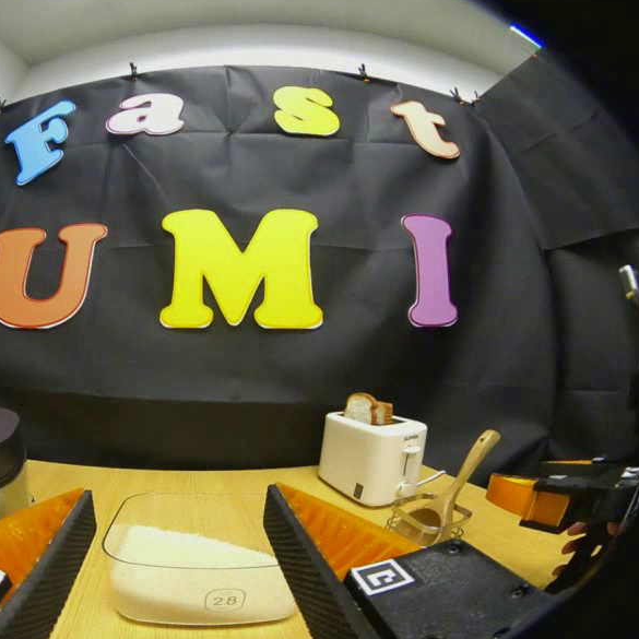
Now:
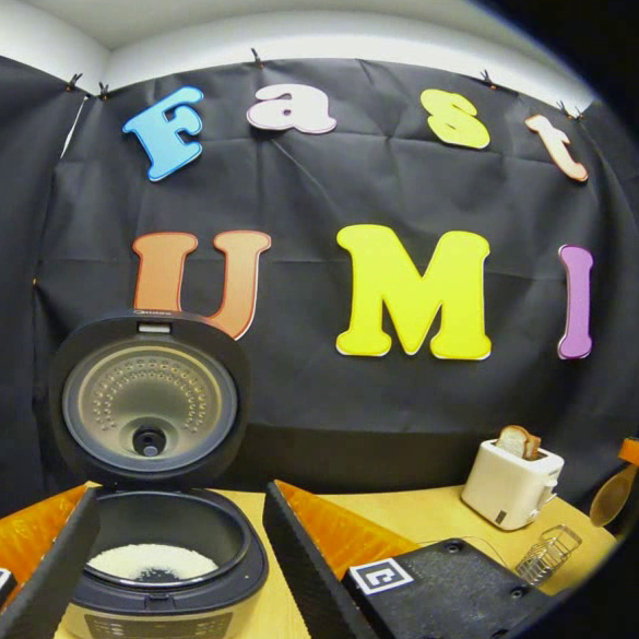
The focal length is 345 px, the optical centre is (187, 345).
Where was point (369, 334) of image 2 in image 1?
[190, 308]
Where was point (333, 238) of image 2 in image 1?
[159, 224]
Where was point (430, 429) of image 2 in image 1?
[265, 399]
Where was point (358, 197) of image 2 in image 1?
[187, 186]
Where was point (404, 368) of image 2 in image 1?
[230, 339]
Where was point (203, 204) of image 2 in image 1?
[57, 202]
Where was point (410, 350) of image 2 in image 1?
[233, 321]
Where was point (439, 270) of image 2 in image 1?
[261, 245]
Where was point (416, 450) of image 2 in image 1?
[254, 422]
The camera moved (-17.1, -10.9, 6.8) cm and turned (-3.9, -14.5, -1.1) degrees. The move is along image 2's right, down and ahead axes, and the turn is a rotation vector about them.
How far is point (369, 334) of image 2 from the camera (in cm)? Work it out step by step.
Match in image 1: (190, 308)
Lens distortion: too large to triangulate
Depth: about 60.6 cm
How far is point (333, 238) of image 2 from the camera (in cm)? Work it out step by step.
Match in image 1: (159, 224)
Lens distortion: too large to triangulate
Depth: about 62.9 cm
